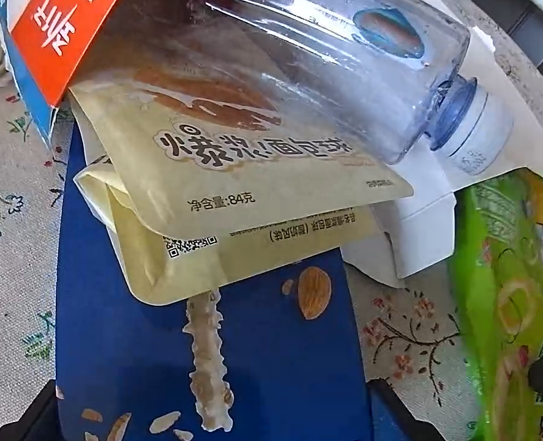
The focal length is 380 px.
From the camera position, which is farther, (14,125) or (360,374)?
(14,125)

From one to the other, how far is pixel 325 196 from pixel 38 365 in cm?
10.9

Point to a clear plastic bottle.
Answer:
[328, 50]

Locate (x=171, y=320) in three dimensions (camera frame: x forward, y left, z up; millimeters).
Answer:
(97, 27, -27)

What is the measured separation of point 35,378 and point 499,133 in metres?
0.179

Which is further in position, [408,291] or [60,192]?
[408,291]

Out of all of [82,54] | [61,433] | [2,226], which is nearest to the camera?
[61,433]

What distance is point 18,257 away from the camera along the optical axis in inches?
4.67

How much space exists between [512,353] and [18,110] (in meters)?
0.250

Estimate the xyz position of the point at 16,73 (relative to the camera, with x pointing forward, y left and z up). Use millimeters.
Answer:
(124, 104, 68)

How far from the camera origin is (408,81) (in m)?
0.113

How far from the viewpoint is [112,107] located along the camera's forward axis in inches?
3.60

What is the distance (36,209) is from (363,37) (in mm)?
138

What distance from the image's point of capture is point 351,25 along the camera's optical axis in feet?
0.381

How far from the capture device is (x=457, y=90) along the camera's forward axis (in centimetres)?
11.0

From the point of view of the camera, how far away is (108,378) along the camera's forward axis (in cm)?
8.6

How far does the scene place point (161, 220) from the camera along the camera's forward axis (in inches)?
2.84

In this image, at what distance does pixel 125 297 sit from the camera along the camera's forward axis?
96 millimetres
